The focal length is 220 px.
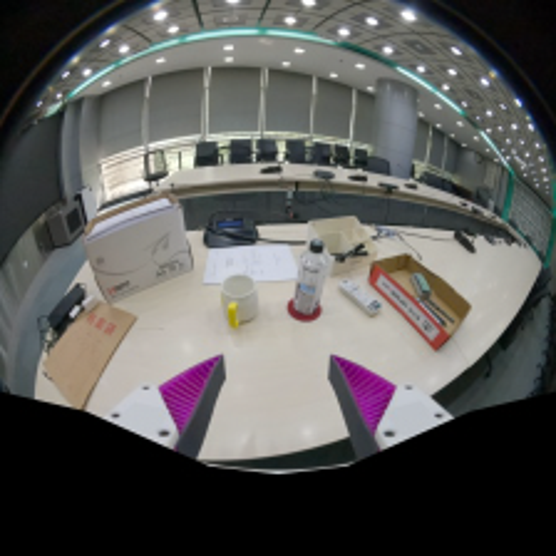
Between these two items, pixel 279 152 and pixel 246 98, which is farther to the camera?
pixel 279 152

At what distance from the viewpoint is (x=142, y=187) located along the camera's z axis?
4013 millimetres

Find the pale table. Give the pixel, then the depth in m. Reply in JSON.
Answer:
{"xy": [274, 373], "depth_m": 0.411}

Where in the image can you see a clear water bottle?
(309, 279)

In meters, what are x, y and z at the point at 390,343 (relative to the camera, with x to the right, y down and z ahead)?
(0.279, 0.168, 0.473)

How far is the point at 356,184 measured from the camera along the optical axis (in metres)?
1.887

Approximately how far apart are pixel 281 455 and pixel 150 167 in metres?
5.339

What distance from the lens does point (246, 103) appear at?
12.178 feet

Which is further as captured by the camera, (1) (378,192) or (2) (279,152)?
(2) (279,152)

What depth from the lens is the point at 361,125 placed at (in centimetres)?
475.7

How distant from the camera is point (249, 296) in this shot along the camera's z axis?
481 millimetres

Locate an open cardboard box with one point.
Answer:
(423,299)

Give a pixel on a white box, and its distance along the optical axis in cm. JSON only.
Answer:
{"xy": [137, 249], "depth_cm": 50.1}

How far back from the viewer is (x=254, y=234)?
820 mm

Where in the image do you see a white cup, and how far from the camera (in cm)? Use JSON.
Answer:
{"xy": [239, 301], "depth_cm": 47.4}

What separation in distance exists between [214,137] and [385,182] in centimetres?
387.8

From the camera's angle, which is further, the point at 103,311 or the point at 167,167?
the point at 167,167

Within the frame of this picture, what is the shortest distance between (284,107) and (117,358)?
563.8cm

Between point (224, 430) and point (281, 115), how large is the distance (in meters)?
5.677

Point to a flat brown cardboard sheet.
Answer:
(88, 351)

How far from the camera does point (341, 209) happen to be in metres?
2.498

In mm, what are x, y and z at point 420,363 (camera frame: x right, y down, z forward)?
(350, 215, 419)

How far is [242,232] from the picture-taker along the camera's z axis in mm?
811
